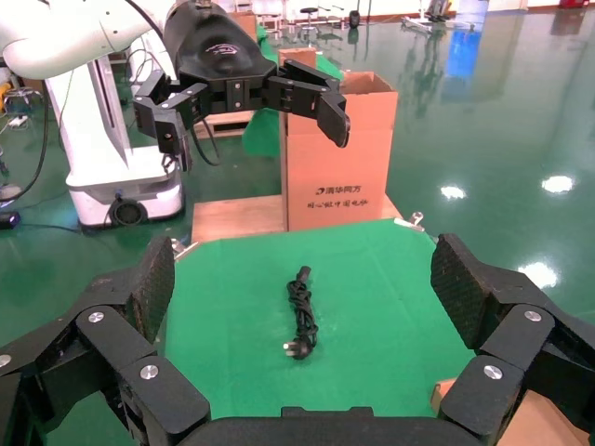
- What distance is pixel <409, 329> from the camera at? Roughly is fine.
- It's about 0.74 meters away.
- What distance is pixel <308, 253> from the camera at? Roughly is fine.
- It's about 0.93 meters away.
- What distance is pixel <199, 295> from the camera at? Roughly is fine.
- It's about 0.80 meters away.
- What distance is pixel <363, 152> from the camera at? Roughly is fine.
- It's about 1.47 meters away.
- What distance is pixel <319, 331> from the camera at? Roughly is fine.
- It's about 0.73 meters away.
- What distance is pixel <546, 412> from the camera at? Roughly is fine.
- It's about 0.59 meters away.
